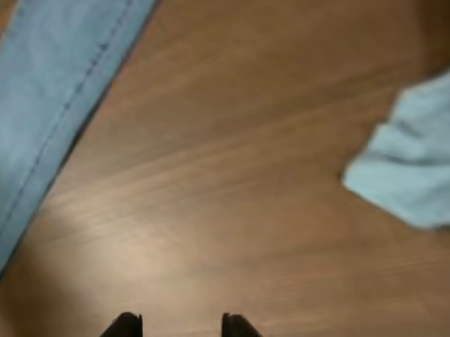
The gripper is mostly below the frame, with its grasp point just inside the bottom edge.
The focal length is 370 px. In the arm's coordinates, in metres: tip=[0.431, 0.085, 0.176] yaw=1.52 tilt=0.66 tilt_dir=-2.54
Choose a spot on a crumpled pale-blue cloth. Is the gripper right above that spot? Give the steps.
Crumpled pale-blue cloth: pixel (442, 174)
Spot straight below the gripper: (294, 263)
Gap right in the image ≈ 0.089 m
Gap up in the image ≈ 0.059 m
Image right, in the arm's axes = (cos(yaw), sin(yaw)) = (cos(1.52), sin(1.52)) = (0.051, 0.999)
Image up, in the arm's axes = (-sin(yaw), cos(yaw)) = (-0.999, 0.051)
Move = gap right × image right + gap up × image up = 0.089 × (0.051, 0.999) + 0.059 × (-0.999, 0.051) = (-0.054, 0.092) m
Goal = tip + move = (0.431, 0.085) + (-0.054, 0.092) = (0.377, 0.177) m
Distance to move = √((-0.054)² + 0.092²) = 0.107 m
Lined up (within 0.02 m)? 0.107 ≥ 0.02, so no
